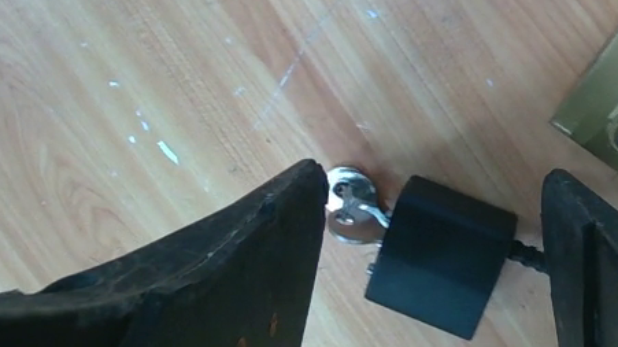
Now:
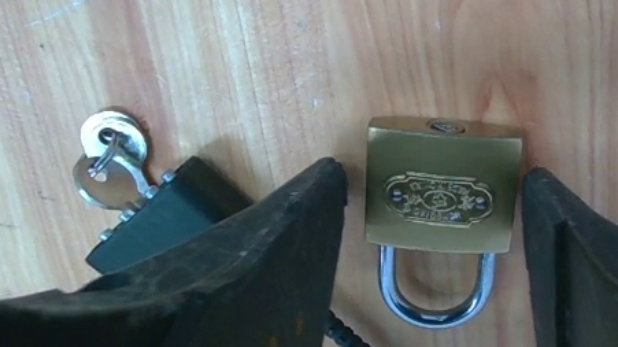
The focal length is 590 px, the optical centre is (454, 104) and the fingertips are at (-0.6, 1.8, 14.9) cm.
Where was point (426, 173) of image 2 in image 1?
out of view
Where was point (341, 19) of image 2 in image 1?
out of view
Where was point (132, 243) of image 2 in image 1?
[388, 265]
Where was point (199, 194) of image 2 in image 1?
[424, 202]
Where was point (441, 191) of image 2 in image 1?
out of view
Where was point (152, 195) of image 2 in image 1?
[388, 224]
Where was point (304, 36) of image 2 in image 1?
[453, 27]
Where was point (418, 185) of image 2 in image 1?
out of view
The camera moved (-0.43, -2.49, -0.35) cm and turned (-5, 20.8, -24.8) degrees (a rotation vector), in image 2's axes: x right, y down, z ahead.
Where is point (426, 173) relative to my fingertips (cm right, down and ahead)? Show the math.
Match in image 1: out of view, so can't triangulate
Estimated depth ≈ 13.8 cm
Right of the camera = (x − centre x) × depth ÷ focal length = (426 − 454) × 13.8 ÷ 590 = -0.7 cm
Down from the camera = (y − centre y) × depth ÷ focal length = (173 − 104) × 13.8 ÷ 590 = 1.6 cm
Offset = (right, down, depth) − fingertips = (-0.7, 1.6, 13.8) − (-0.6, 1.8, 14.9) = (-0.1, -0.2, -1.1) cm
Between the fingers? yes
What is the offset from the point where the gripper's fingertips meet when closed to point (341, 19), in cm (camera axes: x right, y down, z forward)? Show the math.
Match in image 1: out of view, so can't triangulate
Estimated depth ≈ 14.0 cm
Right of the camera = (x − centre x) × depth ÷ focal length = (341 − 454) × 14.0 ÷ 590 = -2.7 cm
Down from the camera = (y − centre y) × depth ÷ focal length = (19 − 104) × 14.0 ÷ 590 = -2.0 cm
Offset = (right, down, depth) − fingertips = (-2.7, -2.0, 14.0) − (-0.6, 1.8, 14.9) = (-2.1, -3.8, -0.9) cm
Between the fingers? no
